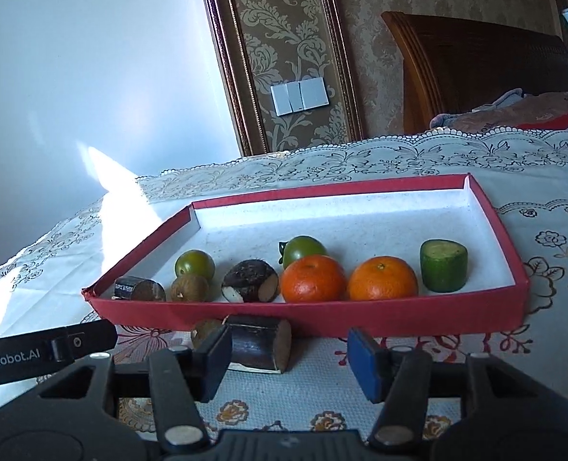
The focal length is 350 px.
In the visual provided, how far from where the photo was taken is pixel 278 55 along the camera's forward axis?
0.927 meters

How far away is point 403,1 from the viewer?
1.109 meters

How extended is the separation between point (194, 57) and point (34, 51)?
1.511 ft

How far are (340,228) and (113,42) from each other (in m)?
0.848

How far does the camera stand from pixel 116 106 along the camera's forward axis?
849mm

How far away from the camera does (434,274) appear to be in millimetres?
214

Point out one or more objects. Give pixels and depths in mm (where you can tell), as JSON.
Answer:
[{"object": "red tray", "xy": [348, 316], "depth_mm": 192}, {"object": "cucumber chunk", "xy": [442, 265], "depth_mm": 209}, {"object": "brown longan", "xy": [205, 330]}]

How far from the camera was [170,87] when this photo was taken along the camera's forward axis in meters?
0.886

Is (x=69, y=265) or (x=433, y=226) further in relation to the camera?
(x=69, y=265)

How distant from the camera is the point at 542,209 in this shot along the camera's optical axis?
283 millimetres

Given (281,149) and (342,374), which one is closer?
(342,374)

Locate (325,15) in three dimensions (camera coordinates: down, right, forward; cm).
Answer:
(-65.8, 12.5, 95.0)

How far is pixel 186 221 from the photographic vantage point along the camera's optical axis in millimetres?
401

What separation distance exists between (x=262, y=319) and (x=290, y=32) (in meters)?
0.957

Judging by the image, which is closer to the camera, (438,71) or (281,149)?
(281,149)

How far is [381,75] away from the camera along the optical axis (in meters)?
1.143

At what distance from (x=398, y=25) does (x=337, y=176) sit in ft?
3.008

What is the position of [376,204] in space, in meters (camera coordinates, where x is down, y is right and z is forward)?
(-0.027, 0.092, 0.349)
